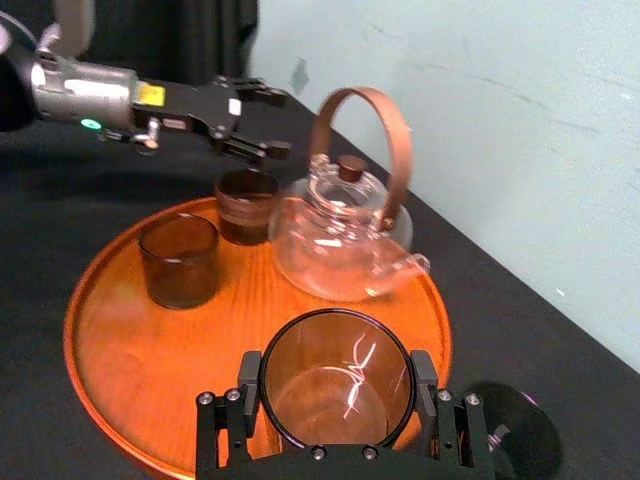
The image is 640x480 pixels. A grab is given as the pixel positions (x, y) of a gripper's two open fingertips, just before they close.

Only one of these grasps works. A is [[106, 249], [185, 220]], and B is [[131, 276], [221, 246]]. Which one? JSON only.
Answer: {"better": "B", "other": "misses"}

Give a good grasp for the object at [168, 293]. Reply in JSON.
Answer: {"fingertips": [[128, 267], [230, 257]]}

